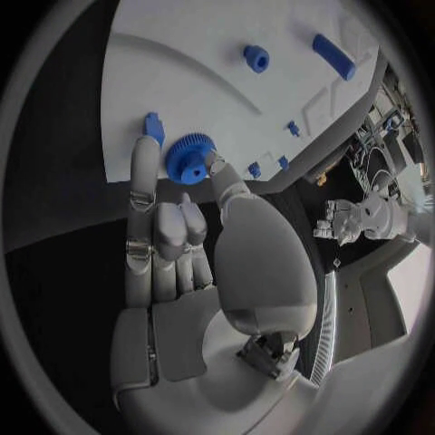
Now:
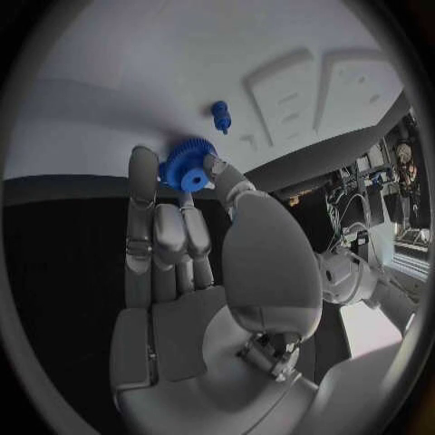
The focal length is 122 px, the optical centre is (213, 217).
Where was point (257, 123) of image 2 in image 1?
[303, 125]
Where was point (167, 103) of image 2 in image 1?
[273, 125]
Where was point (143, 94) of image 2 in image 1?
[267, 120]
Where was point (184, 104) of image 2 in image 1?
[278, 124]
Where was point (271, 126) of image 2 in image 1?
[311, 125]
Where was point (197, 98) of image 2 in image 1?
[284, 121]
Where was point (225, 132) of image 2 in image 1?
[298, 135]
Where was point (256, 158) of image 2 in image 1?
[299, 147]
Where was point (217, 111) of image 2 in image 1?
[292, 125]
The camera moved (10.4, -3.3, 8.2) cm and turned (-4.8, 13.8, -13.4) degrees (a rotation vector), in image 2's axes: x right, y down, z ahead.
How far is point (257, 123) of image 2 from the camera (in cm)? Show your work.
Same point in image 1: (303, 125)
Lens distortion: too large to triangulate
Estimated depth: about 10.8 cm
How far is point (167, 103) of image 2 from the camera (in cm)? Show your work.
Same point in image 1: (273, 125)
Lens distortion: too large to triangulate
Estimated depth: about 6.8 cm
